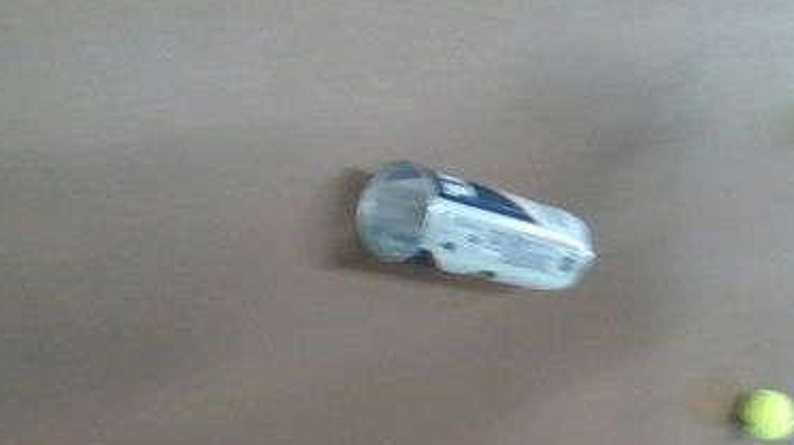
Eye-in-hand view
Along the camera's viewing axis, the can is 624 millimetres out.
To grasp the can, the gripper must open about 72 millimetres.
